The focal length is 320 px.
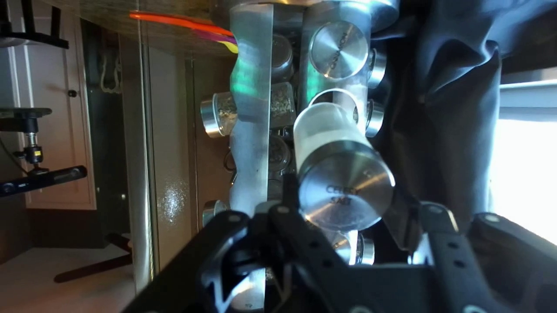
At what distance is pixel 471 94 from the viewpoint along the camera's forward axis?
394 millimetres

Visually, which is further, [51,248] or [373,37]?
[51,248]

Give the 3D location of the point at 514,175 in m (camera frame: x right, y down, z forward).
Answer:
(0.437, 0.033, 0.598)

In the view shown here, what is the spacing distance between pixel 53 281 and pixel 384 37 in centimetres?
288.3

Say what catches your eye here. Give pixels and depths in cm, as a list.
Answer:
- rack (250,131): 30.3 cm

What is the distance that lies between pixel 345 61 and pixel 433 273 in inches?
8.07

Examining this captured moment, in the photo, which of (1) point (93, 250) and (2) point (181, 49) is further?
(1) point (93, 250)

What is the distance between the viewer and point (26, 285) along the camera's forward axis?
2.499 meters

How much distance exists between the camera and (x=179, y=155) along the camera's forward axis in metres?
0.886

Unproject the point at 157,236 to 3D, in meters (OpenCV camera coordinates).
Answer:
(-0.363, 0.230, 0.936)

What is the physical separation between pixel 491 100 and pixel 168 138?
75.4 cm

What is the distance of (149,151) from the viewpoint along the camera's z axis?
35.44 inches

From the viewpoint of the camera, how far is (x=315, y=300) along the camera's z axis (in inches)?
3.10

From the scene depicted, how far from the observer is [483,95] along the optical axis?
386 millimetres

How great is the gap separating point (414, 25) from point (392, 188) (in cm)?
26.6

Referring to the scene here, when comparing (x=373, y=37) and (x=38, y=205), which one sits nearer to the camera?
(x=373, y=37)

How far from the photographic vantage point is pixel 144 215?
3.063ft

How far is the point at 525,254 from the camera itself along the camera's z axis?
0.101 meters
